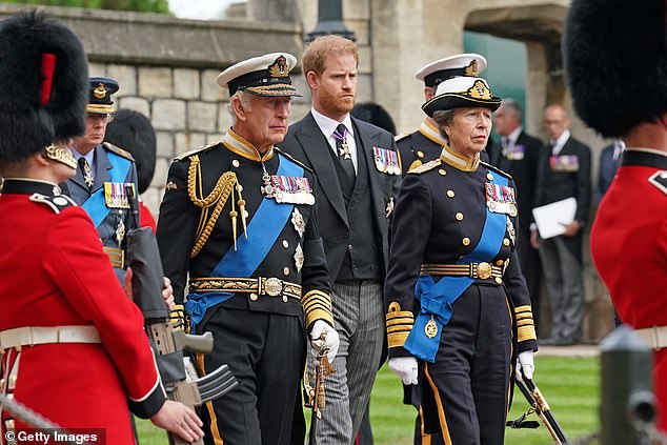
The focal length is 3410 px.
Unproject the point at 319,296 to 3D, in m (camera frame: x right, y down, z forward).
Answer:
(-0.06, 0.30, 13.77)

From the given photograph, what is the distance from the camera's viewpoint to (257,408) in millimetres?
13203

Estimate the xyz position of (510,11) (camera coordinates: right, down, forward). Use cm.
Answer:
(162, -193, 3120)

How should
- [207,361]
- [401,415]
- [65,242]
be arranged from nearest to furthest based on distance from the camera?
1. [65,242]
2. [207,361]
3. [401,415]

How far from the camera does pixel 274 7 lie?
30281mm

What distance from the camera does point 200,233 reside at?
13414 millimetres

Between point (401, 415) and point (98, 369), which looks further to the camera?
point (401, 415)

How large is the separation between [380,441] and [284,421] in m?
6.13

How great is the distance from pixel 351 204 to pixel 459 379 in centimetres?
186

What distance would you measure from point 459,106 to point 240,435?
8.01ft

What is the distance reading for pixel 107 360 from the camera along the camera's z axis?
10531 millimetres

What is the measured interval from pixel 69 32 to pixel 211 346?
45.2 inches

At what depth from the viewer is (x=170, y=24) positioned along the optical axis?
28.4 metres

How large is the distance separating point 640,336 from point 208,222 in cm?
380

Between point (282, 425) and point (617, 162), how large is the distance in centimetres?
1705

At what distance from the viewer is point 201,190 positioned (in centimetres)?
1346

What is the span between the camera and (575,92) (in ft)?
34.3

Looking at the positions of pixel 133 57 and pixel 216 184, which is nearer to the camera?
pixel 216 184

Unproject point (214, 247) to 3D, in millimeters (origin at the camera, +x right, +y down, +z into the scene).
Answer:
(-469, 99, 13398)

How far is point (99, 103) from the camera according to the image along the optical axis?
16.0 meters

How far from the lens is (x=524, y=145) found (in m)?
31.3

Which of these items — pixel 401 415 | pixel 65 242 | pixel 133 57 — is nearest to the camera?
pixel 65 242

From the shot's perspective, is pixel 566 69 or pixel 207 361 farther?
pixel 207 361
